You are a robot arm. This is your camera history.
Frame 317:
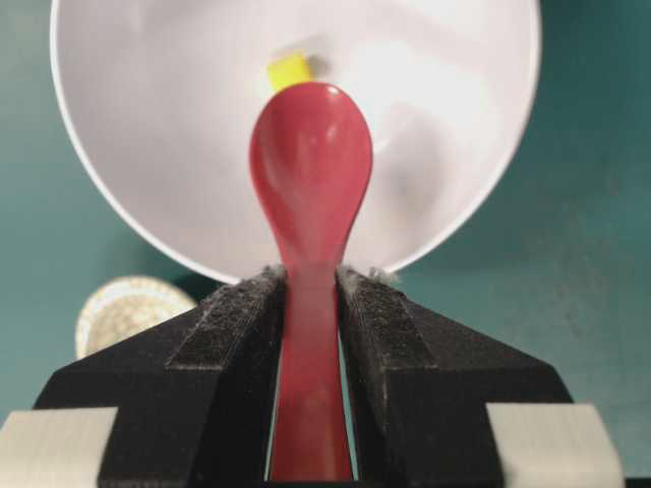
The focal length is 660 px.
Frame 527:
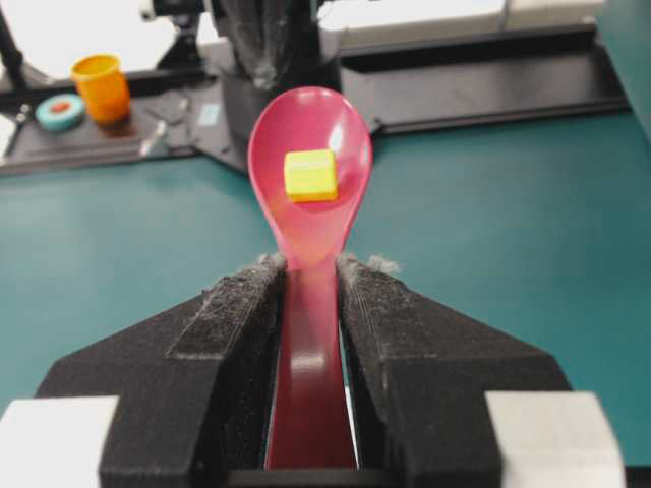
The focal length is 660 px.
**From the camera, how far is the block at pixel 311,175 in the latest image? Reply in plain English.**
From where the picture was taken, the block at pixel 311,175 in the latest image is about 185 millimeters away.

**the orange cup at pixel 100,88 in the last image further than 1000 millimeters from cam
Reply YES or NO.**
NO

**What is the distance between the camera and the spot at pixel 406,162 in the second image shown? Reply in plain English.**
Relative to the camera, the spot at pixel 406,162 in the second image shown sits at a depth of 675 millimeters.

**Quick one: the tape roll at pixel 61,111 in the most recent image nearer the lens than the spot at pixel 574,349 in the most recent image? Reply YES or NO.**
NO

